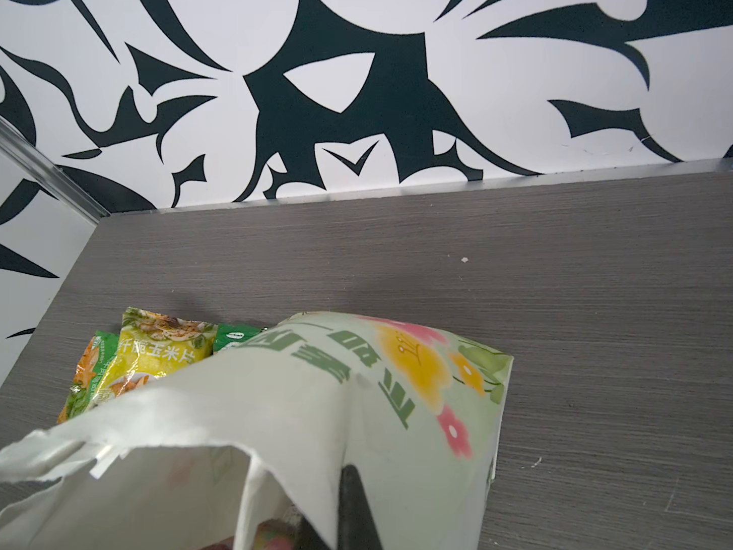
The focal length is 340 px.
### Tell me how far into the scene the surface at column 659, row 224 sits, measured from the camera.
About 38.9 centimetres.

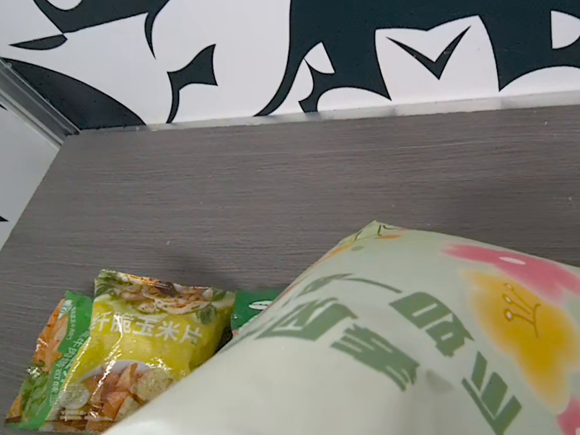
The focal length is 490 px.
### Tell me how far into the scene the surface at column 20, row 291 sits, measured from the camera.
About 66.0 centimetres.

